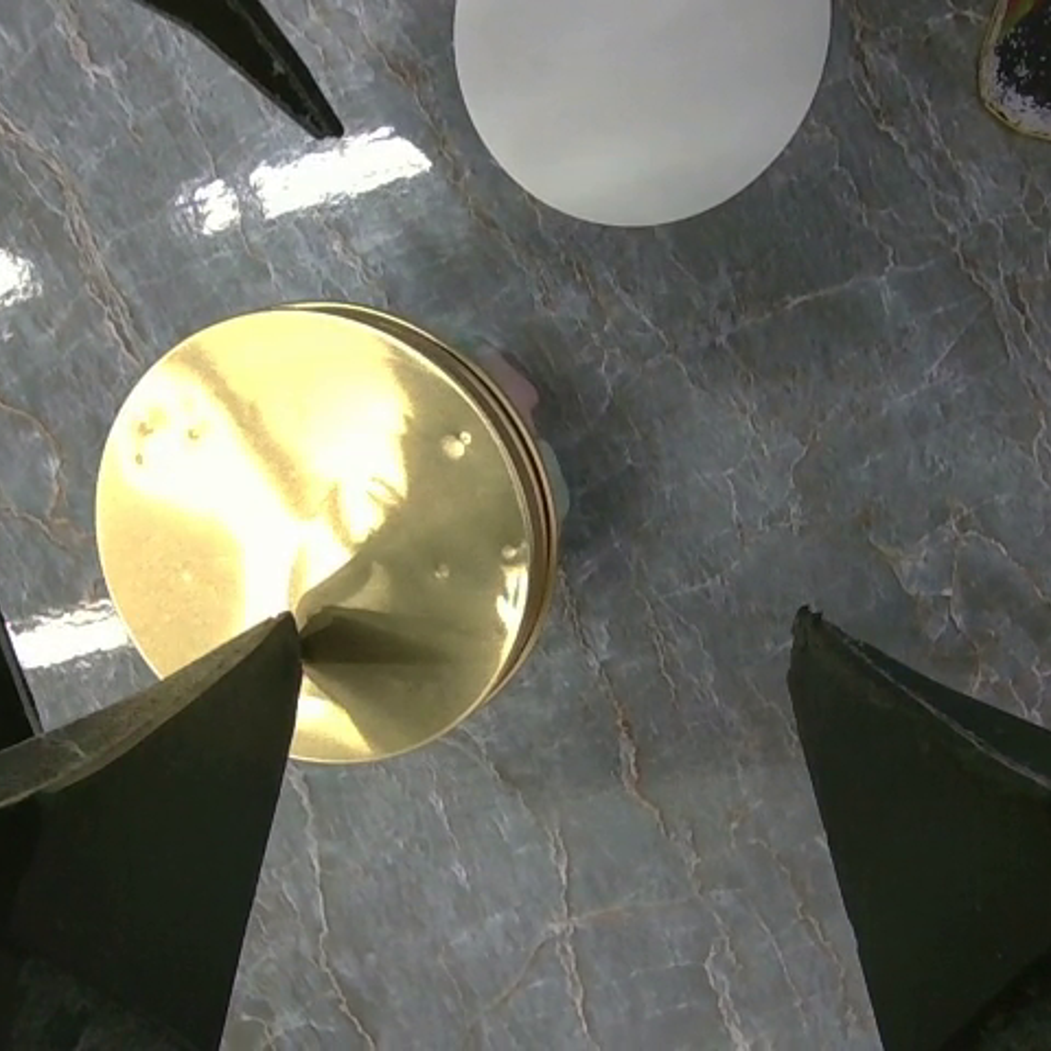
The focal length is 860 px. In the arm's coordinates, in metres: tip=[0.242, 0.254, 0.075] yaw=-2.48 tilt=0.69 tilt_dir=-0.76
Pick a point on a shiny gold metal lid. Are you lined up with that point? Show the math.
Shiny gold metal lid: at (314, 465)
Going straight down, the gripper lands at: (549, 637)
Offset right in the picture: about -0.038 m
Offset up in the picture: about 0.031 m
Picture right, in the arm's axes = (cos(yaw), sin(yaw)) = (cos(-2.48), sin(-2.48)) = (-0.789, -0.614)
Picture up, in the arm's axes = (-sin(yaw), cos(yaw)) = (0.614, -0.789)
Move = offset right * picture right + offset up * picture up = -0.038 * (-0.789, -0.614) + 0.031 * (0.614, -0.789) = (0.049, -0.001) m
New position = tip + move = (0.242, 0.254) + (0.049, -0.001) = (0.291, 0.253) m
Distance to move = sqrt(0.049^2 + (-0.001)^2) = 0.049 m
Lined up (within 0.02 m)? 0.049 >= 0.02, so no
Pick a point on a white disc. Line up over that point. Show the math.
White disc: at (631, 110)
Going straight down, the gripper lands at: (549, 637)
Offset right in the picture: about 0.011 m
Offset up in the picture: about 0.103 m
Picture right, in the arm's axes = (cos(yaw), sin(yaw)) = (cos(-2.48), sin(-2.48)) = (-0.789, -0.614)
Picture up, in the arm's axes = (-sin(yaw), cos(yaw)) = (0.614, -0.789)
Move = offset right * picture right + offset up * picture up = 0.011 * (-0.789, -0.614) + 0.103 * (0.614, -0.789) = (0.055, -0.088) m
New position = tip + move = (0.242, 0.254) + (0.055, -0.088) = (0.297, 0.166) m
Distance to move = sqrt(0.055^2 + (-0.088)^2) = 0.104 m
Lined up to begin with (within 0.02 m)? 0.104 >= 0.02, so no
